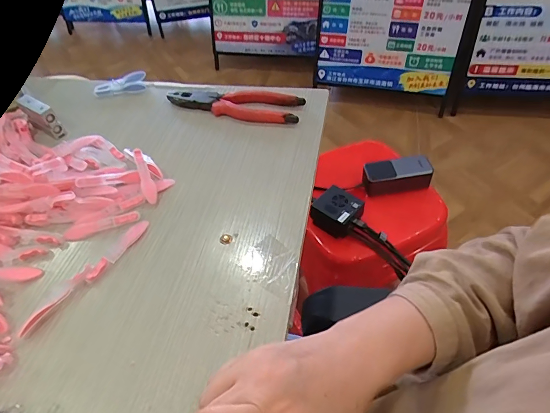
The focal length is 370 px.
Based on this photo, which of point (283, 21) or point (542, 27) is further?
point (283, 21)

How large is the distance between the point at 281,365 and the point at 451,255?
0.615ft

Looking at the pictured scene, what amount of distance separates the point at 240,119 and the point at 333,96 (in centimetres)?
150.7

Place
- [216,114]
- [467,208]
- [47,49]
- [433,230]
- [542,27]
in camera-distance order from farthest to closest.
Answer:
1. [47,49]
2. [542,27]
3. [467,208]
4. [433,230]
5. [216,114]

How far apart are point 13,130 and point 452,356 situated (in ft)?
1.889

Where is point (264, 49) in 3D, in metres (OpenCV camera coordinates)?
(-0.056, -0.851, 1.978)

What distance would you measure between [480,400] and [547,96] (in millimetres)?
2041

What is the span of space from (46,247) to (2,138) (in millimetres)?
203

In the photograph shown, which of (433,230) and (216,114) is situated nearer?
(216,114)

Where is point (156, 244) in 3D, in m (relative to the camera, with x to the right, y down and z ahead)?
(-0.118, 0.038, 0.364)

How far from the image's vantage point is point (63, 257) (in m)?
0.362

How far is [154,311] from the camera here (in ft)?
1.042

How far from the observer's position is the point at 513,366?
0.223 m

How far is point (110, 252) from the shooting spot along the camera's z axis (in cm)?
35.5

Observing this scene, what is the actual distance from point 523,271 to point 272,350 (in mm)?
203

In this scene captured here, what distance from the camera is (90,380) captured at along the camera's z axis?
0.286 m

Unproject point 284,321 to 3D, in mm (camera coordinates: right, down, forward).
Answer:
(8, 95, 303)

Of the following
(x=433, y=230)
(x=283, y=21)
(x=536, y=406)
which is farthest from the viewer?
(x=283, y=21)

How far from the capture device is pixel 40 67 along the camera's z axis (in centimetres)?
226.3

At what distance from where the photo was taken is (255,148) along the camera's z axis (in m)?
0.441

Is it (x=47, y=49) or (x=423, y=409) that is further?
(x=47, y=49)

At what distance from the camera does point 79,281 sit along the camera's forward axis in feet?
1.110

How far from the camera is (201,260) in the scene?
347mm
